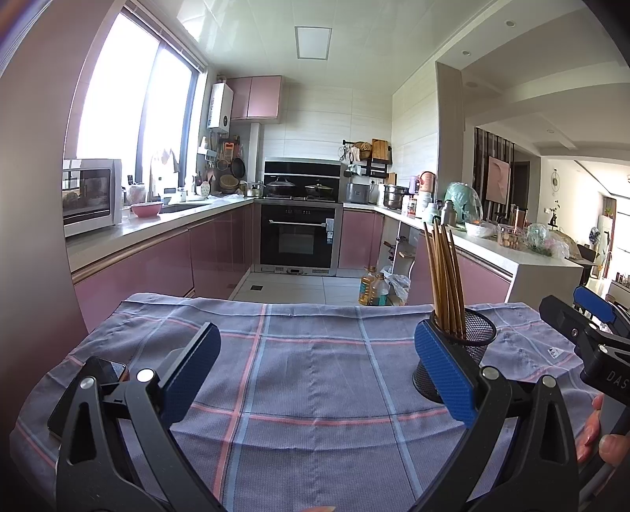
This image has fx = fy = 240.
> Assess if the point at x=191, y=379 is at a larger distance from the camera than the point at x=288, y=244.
No
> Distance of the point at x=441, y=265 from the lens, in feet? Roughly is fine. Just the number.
1
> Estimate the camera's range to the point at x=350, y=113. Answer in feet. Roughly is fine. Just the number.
9
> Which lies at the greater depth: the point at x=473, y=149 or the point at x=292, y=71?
point at x=473, y=149
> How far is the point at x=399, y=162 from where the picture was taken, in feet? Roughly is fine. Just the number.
8
